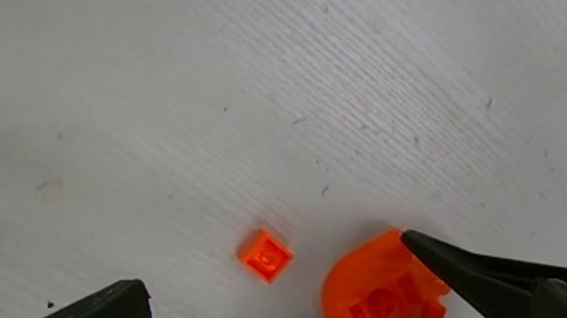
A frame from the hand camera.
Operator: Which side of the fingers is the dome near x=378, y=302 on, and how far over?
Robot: 1.4cm to the right.
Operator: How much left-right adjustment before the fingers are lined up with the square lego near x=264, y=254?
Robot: 3.3cm to the left.
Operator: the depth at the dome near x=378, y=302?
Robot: 27.7cm.
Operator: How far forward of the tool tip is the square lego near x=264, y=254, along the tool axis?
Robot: 7.3cm.
